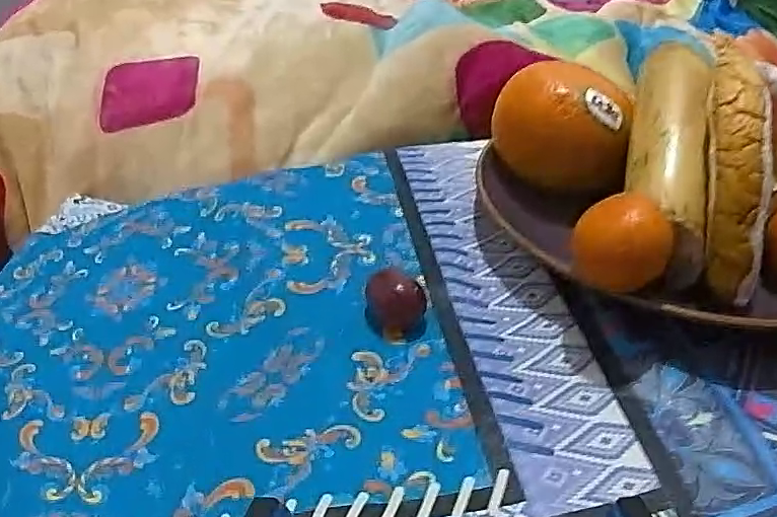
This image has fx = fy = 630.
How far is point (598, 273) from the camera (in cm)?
18.8
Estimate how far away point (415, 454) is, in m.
0.18
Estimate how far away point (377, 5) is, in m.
0.66
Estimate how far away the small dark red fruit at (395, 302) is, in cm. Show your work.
Real size: about 2.2 cm
Endpoints: (366, 286), (421, 317)
Size in the image = sqrt((421 - 366)^2 + (317 - 286)^2) = 63 px
Distance from the camera = focal length * real size / size in the image = 630 * 2.2 / 63 = 22.0 cm
